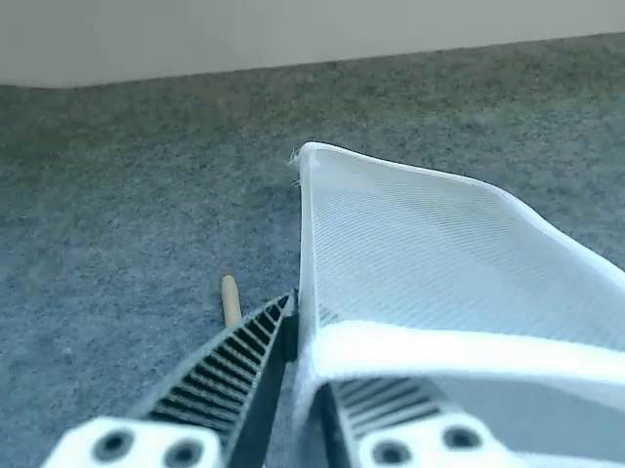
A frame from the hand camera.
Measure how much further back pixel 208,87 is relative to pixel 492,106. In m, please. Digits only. 0.086
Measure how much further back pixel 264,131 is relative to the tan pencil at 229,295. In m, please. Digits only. 0.124
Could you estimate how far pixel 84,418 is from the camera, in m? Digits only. 0.254
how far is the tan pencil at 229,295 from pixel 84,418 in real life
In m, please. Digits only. 0.106
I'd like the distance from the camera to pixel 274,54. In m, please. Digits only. 0.462
